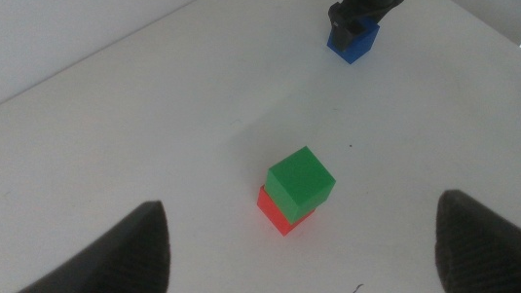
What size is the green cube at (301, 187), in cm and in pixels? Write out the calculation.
True size ≈ 6.0 cm
Endpoints: (281, 161), (316, 207)
Apparent size = √((316 - 281)² + (207 - 161)²) = 58 px
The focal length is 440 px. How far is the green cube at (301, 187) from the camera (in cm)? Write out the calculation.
Depth = focal length × true size / apparent size = 440 × 6.0 / 58 = 45.5 cm
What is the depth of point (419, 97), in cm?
66.5
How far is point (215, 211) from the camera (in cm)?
53.0
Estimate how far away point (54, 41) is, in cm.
56.4
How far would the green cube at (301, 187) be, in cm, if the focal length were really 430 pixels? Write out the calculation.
Depth = focal length × true size / apparent size = 430 × 6.0 / 58 = 44.5 cm
